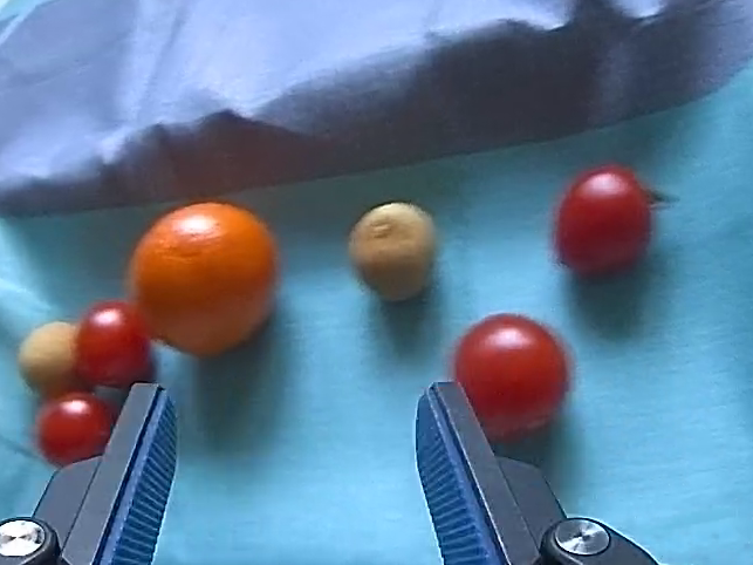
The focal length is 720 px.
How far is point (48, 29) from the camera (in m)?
0.363
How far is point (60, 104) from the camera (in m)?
0.323
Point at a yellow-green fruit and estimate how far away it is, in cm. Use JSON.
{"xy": [391, 244], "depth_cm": 19.8}
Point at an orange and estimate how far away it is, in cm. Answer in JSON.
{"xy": [203, 271], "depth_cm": 20.1}
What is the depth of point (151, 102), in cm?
25.7
